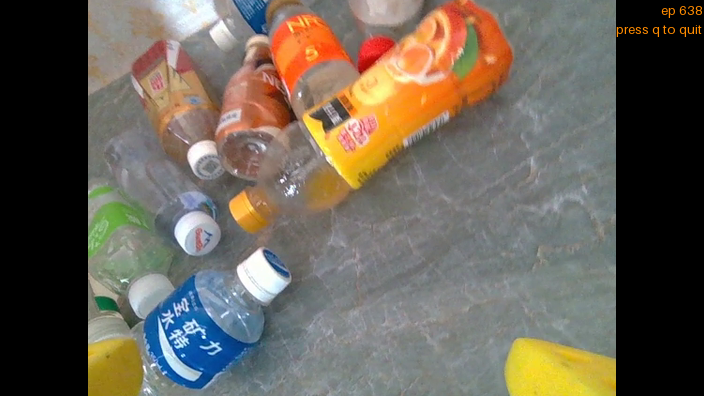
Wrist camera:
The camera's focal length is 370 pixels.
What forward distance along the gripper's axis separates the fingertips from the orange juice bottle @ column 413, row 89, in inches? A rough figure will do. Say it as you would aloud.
six inches
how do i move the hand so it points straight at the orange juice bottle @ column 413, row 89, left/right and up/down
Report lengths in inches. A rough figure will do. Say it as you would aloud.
right by two inches; up by two inches
